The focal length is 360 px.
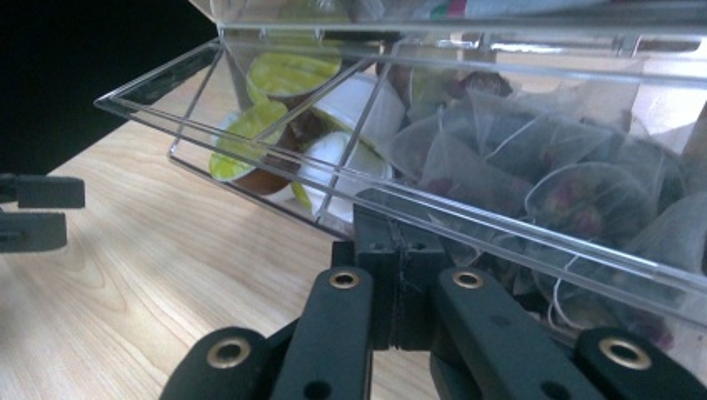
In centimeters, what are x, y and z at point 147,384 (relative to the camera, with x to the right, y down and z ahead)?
(-11.7, 10.6, 20.6)

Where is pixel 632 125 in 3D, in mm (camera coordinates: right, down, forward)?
(110, -29, 142)

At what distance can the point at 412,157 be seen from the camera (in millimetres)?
174

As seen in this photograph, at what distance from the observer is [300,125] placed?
0.192 meters

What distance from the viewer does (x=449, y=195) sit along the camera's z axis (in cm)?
15.0

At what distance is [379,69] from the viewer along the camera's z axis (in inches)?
7.28

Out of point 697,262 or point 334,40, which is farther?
point 334,40

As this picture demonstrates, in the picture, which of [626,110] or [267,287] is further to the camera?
[267,287]

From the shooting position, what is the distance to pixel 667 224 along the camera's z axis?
11.3cm

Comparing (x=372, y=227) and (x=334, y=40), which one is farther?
(x=334, y=40)

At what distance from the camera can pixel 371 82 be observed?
18.2cm

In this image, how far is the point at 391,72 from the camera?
183mm

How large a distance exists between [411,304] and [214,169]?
14.8 centimetres

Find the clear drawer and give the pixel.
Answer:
(434, 219)

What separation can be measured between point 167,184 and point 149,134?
0.445 feet

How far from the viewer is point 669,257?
92 mm

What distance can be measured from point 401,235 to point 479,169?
8.3cm

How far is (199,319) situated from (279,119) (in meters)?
0.138
